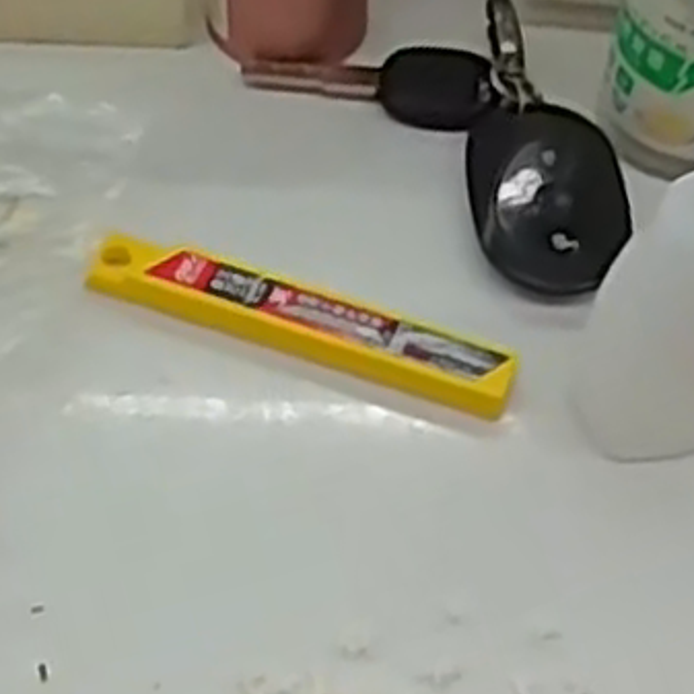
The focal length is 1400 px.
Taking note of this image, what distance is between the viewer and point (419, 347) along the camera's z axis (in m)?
0.32

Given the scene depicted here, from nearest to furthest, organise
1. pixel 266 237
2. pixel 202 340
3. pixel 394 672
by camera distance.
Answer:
pixel 394 672
pixel 202 340
pixel 266 237

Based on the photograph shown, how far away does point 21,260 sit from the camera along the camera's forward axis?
33.1cm

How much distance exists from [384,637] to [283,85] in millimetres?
167

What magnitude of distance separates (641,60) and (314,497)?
140 mm

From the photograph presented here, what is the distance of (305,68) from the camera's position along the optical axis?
386 mm

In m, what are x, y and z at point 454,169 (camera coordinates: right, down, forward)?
(0.027, -0.045, 0.365)

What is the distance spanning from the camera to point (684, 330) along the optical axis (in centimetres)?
28.3

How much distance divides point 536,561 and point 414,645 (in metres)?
0.03

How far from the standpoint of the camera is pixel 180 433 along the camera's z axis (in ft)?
1.01

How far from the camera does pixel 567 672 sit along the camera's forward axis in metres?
0.28

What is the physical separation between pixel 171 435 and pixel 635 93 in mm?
149

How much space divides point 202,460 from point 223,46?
0.454 feet

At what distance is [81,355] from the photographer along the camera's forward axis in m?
0.32

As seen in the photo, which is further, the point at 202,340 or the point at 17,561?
the point at 202,340

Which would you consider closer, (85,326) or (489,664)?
(489,664)

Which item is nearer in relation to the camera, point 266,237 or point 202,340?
point 202,340

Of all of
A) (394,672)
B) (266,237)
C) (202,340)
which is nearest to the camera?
(394,672)

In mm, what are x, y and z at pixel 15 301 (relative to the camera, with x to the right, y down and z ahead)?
(-76, -10, 323)

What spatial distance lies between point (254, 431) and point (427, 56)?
13.3 cm

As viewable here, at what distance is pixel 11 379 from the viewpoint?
1.022 feet

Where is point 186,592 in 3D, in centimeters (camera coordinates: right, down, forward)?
(-3.3, 5.0, 28.4)

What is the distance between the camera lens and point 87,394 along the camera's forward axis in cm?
31.1
